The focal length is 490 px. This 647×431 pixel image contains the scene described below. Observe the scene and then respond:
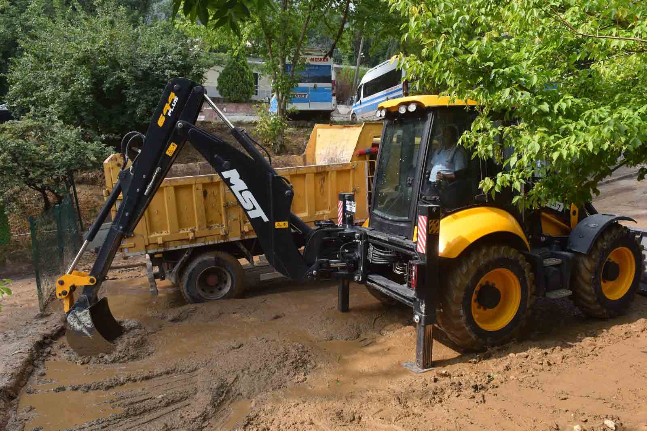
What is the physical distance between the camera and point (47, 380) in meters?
4.77

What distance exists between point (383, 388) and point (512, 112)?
2564 millimetres

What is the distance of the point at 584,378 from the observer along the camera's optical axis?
4.36 metres

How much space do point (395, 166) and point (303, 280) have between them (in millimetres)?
1600

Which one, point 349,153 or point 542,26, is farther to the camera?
point 349,153

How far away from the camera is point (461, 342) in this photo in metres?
4.84

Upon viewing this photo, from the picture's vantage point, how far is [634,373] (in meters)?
4.41

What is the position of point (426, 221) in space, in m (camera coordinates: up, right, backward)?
(-0.05, 0.90, -4.30)

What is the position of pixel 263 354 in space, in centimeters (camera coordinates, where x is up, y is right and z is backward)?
(-139, -61, -495)

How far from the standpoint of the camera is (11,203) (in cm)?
977

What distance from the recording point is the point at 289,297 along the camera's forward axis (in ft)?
22.6

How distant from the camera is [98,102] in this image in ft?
45.1

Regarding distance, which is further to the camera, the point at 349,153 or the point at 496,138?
the point at 349,153

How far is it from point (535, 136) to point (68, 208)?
25.8ft

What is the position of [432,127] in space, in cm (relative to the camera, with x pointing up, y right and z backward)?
(86, 106, -483)

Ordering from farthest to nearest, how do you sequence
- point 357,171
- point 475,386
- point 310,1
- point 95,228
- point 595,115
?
point 310,1 → point 357,171 → point 95,228 → point 475,386 → point 595,115

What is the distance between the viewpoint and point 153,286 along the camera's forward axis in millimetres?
6512

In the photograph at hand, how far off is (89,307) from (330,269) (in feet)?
8.25

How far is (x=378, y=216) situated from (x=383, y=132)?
93 centimetres

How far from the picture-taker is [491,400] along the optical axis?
4020mm

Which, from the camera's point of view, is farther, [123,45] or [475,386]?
[123,45]

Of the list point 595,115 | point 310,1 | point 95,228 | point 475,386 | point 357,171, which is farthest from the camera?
point 310,1

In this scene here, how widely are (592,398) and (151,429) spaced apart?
11.6 feet
